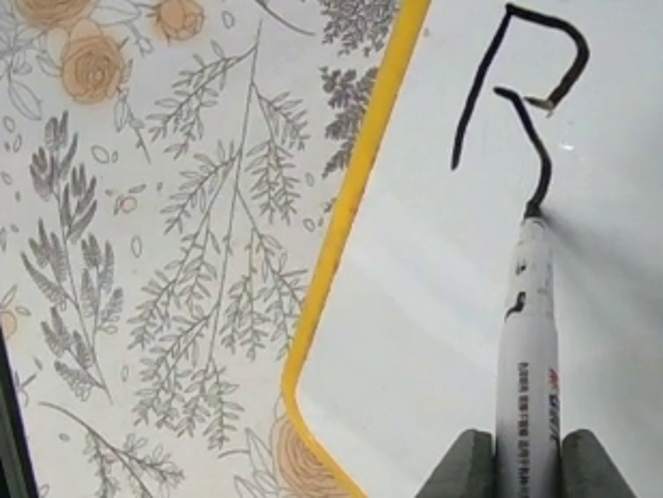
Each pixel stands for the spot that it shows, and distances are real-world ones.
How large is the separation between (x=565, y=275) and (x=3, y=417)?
26.7cm

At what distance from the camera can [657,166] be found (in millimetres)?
154

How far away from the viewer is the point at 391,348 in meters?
0.24

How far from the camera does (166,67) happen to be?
379mm

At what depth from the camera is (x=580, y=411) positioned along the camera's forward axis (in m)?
0.20

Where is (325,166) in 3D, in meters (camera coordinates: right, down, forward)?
(-0.001, -0.029, 0.348)

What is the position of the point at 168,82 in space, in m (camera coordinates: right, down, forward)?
(-0.058, -0.062, 0.378)

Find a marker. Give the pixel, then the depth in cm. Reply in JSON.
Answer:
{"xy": [528, 348], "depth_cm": 14.6}

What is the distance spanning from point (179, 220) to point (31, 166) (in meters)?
0.07

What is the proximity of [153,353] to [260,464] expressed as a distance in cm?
5.9

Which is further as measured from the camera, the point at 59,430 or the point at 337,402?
the point at 59,430

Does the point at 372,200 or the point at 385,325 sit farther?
the point at 385,325

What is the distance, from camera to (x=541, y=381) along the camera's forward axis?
5.51 inches

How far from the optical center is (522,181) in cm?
18.1

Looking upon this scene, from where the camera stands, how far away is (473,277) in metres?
0.21

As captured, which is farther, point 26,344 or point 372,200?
point 26,344

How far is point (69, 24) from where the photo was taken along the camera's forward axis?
1.305ft

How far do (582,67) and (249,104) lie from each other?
0.717 ft
